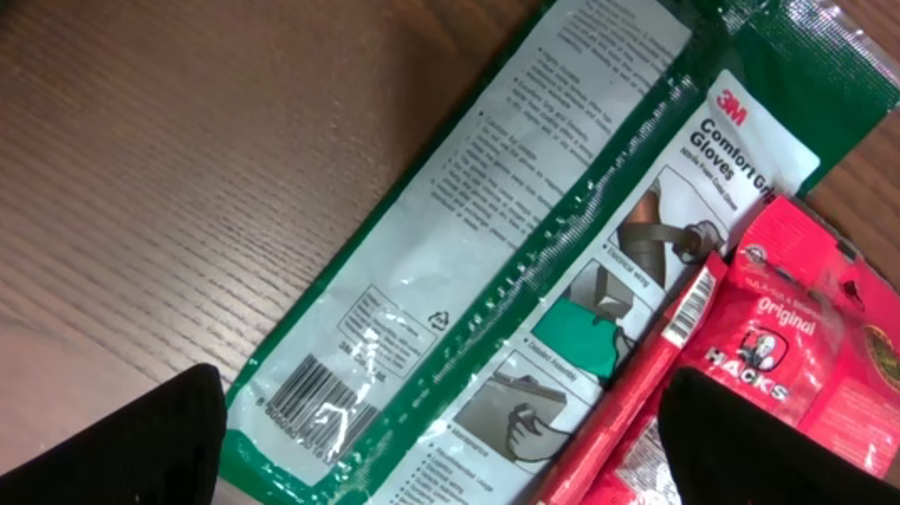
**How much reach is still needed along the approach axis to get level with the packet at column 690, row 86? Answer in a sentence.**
Depth-wise, along the approach, the packet at column 690, row 86 lies in front of the fingers by 5.7 inches.

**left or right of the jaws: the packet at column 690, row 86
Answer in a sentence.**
To center on the packet at column 690, row 86, the arm must translate right.

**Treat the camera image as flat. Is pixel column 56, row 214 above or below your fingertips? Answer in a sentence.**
In the camera image, pixel column 56, row 214 is above the fingertips.

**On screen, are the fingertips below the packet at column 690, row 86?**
Yes.

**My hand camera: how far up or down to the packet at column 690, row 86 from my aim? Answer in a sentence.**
Measured in the wrist cam image, the packet at column 690, row 86's vertical distance from the end effector's aim line is 0.8 inches up.

